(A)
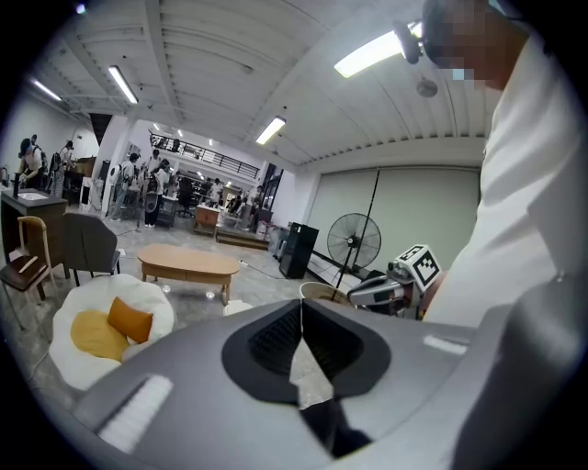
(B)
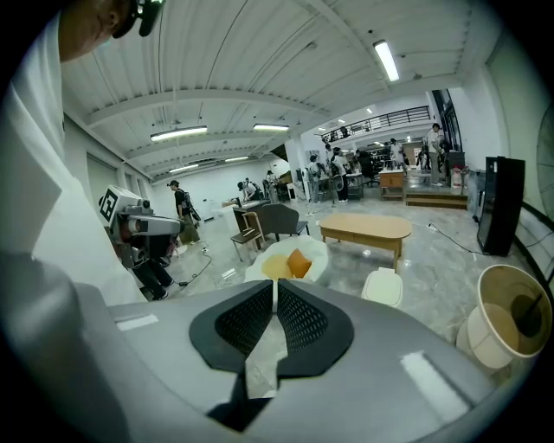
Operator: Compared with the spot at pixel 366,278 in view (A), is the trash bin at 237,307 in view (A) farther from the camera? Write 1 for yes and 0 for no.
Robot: 0
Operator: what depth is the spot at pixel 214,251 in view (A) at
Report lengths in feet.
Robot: 8.5 feet, roughly.
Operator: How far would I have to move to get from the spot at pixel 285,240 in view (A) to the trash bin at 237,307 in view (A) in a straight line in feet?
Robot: That's roughly 8.0 feet.
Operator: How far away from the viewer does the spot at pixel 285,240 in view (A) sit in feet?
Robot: Depth: 10.7 feet.
